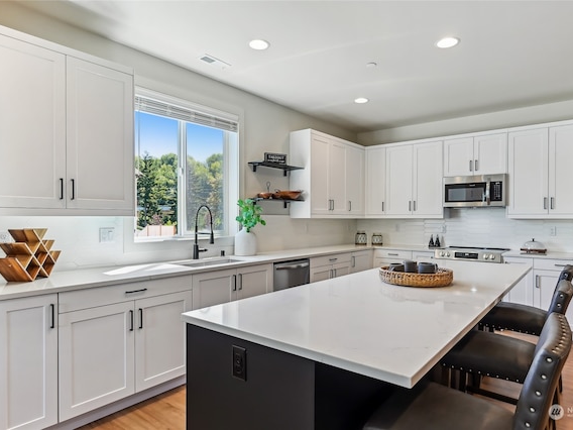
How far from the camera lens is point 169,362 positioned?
2.70 metres

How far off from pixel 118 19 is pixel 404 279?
259 cm

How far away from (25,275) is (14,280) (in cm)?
8

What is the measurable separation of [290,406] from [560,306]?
143 cm

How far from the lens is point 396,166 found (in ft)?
17.0

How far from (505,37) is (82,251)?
11.6 ft

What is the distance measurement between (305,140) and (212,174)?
4.13 feet

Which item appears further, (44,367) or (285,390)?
(44,367)

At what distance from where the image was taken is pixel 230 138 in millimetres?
4023

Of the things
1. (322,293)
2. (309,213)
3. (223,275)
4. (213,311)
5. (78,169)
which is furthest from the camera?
(309,213)

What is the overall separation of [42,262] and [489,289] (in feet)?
8.67

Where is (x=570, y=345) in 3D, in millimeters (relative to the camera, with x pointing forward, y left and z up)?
(1064, -841, -387)

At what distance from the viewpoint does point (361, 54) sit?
3.09m

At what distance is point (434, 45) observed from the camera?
2906 millimetres

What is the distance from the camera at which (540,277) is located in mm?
3862

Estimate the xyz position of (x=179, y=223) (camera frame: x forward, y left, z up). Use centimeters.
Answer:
(352, 101, -8)

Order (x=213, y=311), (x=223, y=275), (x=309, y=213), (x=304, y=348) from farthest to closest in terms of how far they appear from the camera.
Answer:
(x=309, y=213) → (x=223, y=275) → (x=213, y=311) → (x=304, y=348)

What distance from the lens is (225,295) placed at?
10.1ft

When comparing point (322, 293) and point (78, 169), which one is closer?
point (322, 293)

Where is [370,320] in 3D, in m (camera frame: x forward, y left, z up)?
(1.41, -0.32, -0.40)

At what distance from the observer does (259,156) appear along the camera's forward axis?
4.27 m

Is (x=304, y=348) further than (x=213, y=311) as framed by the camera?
No

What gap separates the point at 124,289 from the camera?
242cm
